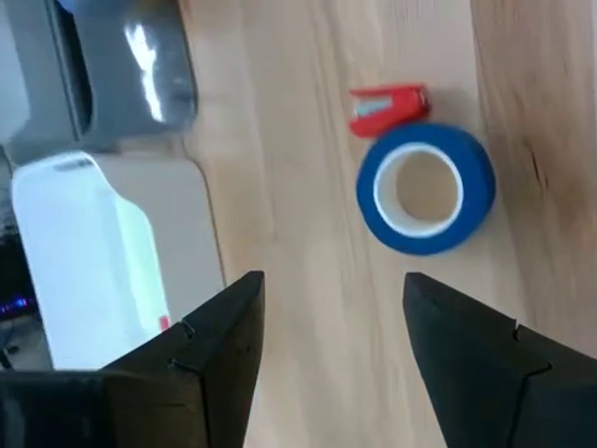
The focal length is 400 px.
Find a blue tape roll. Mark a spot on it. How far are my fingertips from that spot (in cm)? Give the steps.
Where the fingertips would meet: at (341, 298), depth ≈ 11.0 cm
Blue tape roll: at (416, 237), depth ≈ 19.0 cm
Forward = object depth - fingertip depth = 19.0 - 11.0 = 8.0 cm
Right of the fingertips ≈ 4.3 cm
Down from the fingertips ≈ -1.5 cm
Straight-line distance = sqrt(forward^2 + right^2 + down^2) = sqrt(8.0^2 + 4.3^2 + (-1.5)^2) = 9.2 cm
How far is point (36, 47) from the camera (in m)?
0.351
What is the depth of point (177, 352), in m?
0.064
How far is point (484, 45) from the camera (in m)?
0.182
